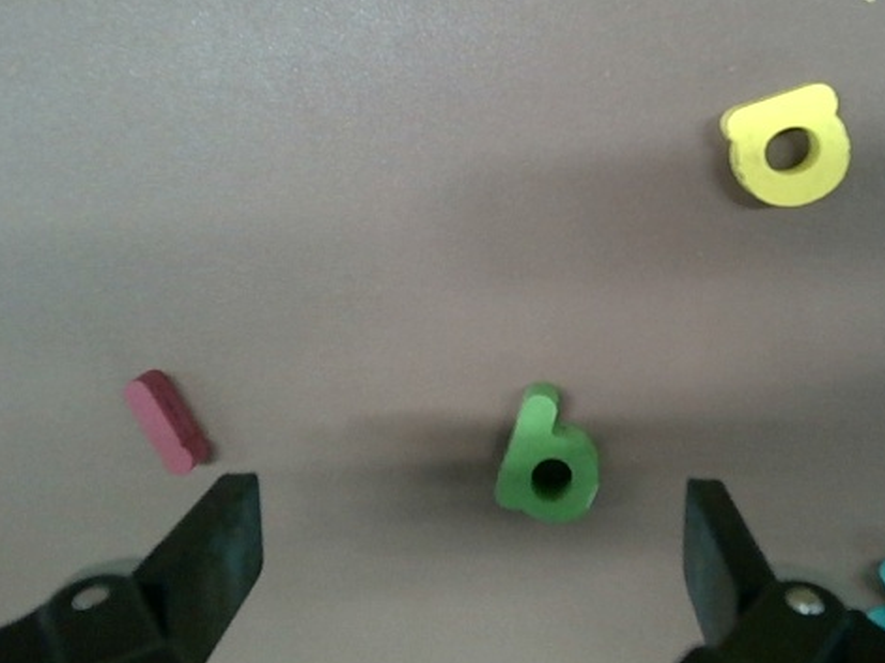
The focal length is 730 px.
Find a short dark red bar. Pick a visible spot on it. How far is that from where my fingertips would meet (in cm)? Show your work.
Where the fingertips would meet: at (479, 496), depth ≈ 16.4 cm
Short dark red bar: at (168, 419), depth ≈ 19.0 cm
Ahead = object depth − fingertip depth = 19.0 − 16.4 = 2.6 cm
Right of the fingertips ≈ -8.4 cm
Down from the fingertips ≈ -1.0 cm
Distance = √(ahead² + right² + down²) = √(2.6² + (-8.4)² + (-1.0)²) = 8.8 cm
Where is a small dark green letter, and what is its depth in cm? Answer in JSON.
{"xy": [547, 459], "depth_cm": 18.7}
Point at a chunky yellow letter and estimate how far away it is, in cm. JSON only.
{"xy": [786, 143], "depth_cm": 16.7}
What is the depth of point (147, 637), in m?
0.099
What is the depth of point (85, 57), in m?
0.182
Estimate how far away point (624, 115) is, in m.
0.171
